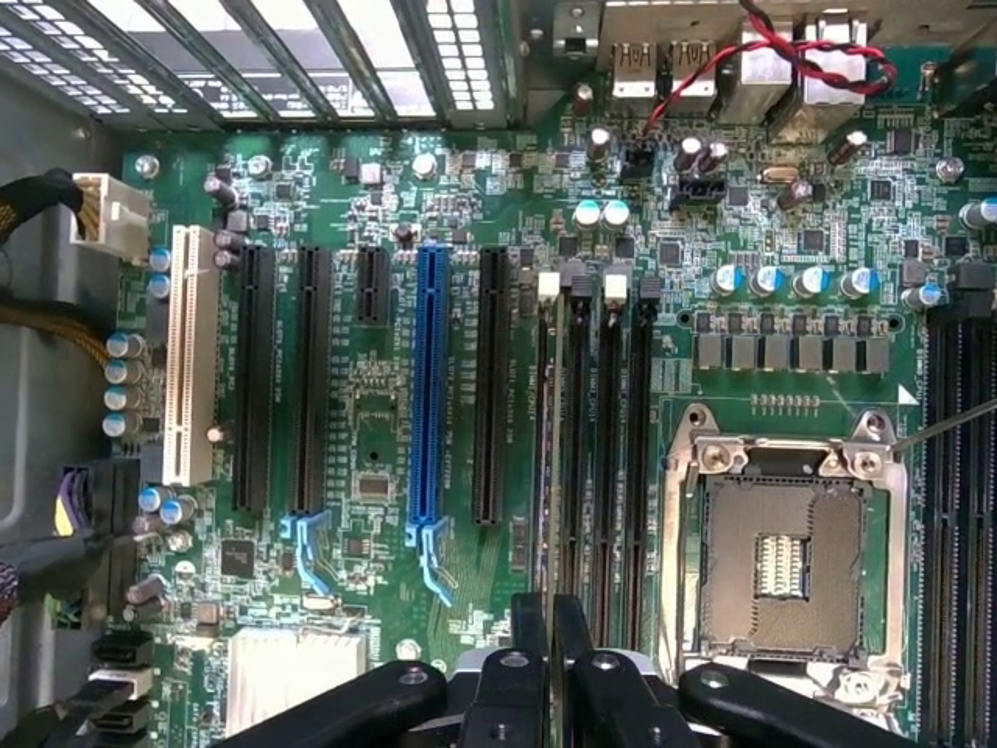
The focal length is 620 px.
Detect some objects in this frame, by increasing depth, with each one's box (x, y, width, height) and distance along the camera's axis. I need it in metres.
1. white power connector: [69, 173, 82, 92]; 0.197 m
2. black memory slot: [472, 246, 39, 279]; 0.199 m
3. white expansion slot: [162, 226, 58, 260]; 0.199 m
4. black memory slot: [589, 309, 33, 338]; 0.200 m
5. black memory slot: [622, 299, 35, 352]; 0.200 m
6. green motherboard: [125, 50, 872, 696]; 0.200 m
7. blue expansion slot: [407, 245, 42, 300]; 0.201 m
8. silver heatsink: [226, 628, 140, 109]; 0.202 m
9. black memory slot: [559, 293, 31, 302]; 0.202 m
10. black memory slot: [533, 305, 17, 284]; 0.204 m
11. black memory slot: [288, 248, 45, 268]; 0.205 m
12. black memory slot: [232, 246, 44, 267]; 0.206 m

